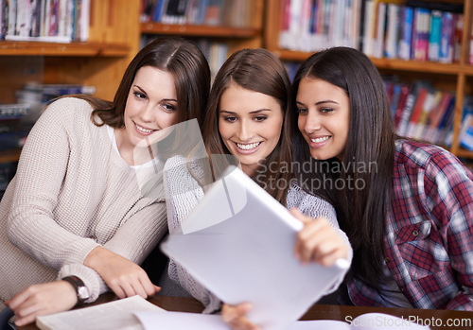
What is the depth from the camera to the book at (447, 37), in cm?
275.4
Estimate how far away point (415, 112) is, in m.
2.82
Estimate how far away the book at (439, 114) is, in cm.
279.7
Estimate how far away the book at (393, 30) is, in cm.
277.0
